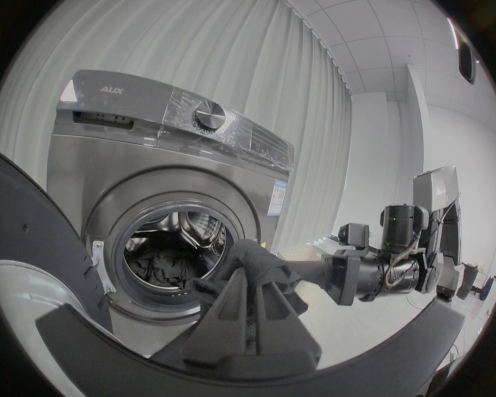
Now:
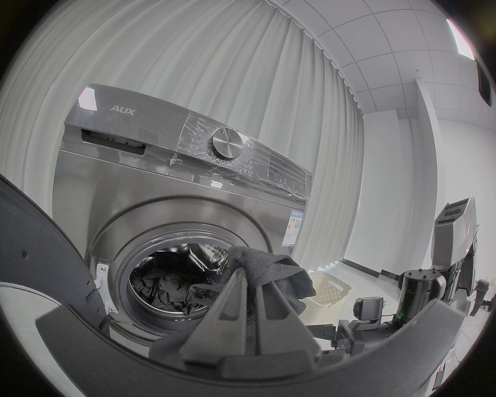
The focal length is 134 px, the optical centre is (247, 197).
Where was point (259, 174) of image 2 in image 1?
[242, 144]
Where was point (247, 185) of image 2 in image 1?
[231, 154]
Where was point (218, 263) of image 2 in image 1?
[209, 239]
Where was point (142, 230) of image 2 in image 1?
[134, 202]
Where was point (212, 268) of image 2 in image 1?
[204, 245]
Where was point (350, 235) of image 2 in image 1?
[337, 212]
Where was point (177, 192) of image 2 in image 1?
[165, 163]
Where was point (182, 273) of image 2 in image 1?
[175, 250]
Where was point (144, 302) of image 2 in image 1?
[140, 279]
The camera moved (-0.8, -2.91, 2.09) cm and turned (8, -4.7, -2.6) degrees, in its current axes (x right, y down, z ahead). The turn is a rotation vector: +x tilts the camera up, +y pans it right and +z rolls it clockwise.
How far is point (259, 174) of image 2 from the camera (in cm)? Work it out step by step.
Match in image 1: (242, 144)
Lens distortion: small
Corrected for the turn = (242, 144) rotated by (-8, 4.7, 2.6) degrees = (255, 165)
Disparity in y = 165 - 174 = -9 px, too small to triangulate
Depth by eye ~ 28.6 cm
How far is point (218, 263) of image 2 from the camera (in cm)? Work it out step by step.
Match in image 1: (209, 239)
Lens distortion: small
Corrected for the turn = (209, 239) rotated by (-8, 4.7, 2.6) degrees = (217, 258)
Disparity in y = 258 - 263 = -5 px, too small to triangulate
Depth by eye ~ 62.3 cm
